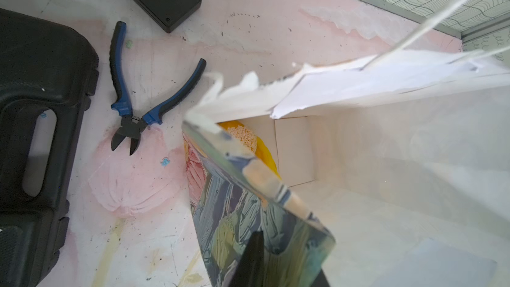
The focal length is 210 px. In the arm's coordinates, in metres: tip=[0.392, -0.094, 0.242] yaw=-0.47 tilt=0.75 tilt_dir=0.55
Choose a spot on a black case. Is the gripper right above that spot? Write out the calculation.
Black case: at (42, 59)
Spot straight below the gripper: (210, 187)
Error right in the image ≈ -0.160 m
Error up in the image ≈ 0.120 m
Image right, in the arm's axes = (cos(yaw), sin(yaw)) = (cos(-0.47), sin(-0.47)) = (0.892, -0.453)
Image up, in the arm's axes = (-sin(yaw), cos(yaw)) = (0.453, 0.892)
Move = error right × image right + error up × image up = -0.160 × (0.892, -0.453) + 0.120 × (0.453, 0.892) = (-0.088, 0.180) m
Goal = tip + move = (0.392, -0.094) + (-0.088, 0.180) = (0.304, 0.086) m
Distance to move = √((-0.088)² + 0.180²) = 0.200 m
Lined up (within 0.02 m)? 0.200 ≥ 0.02, so no
